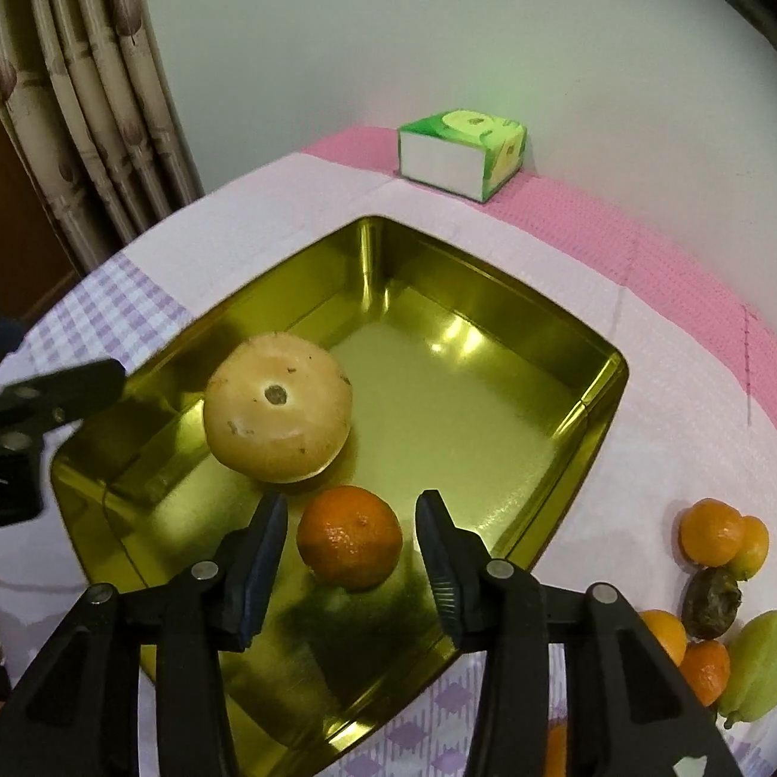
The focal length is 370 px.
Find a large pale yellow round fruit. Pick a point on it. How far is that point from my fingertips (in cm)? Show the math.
Where the fingertips would meet: at (352, 506), depth ≈ 12.9 cm
Large pale yellow round fruit: at (278, 415), depth ≈ 14.3 cm
Forward = object depth − fingertip depth = 14.3 − 12.9 = 1.4 cm
Right of the fingertips ≈ -2.9 cm
Down from the fingertips ≈ -3.2 cm
Straight-line distance = √(forward² + right² + down²) = √(1.4² + (-2.9)² + (-3.2)²) = 4.5 cm
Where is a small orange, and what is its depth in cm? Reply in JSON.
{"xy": [350, 538], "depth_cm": 12.6}
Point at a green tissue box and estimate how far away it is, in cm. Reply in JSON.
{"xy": [464, 152], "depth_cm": 26.3}
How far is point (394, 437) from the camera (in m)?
0.181
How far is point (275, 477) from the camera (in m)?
0.145
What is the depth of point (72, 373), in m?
0.095
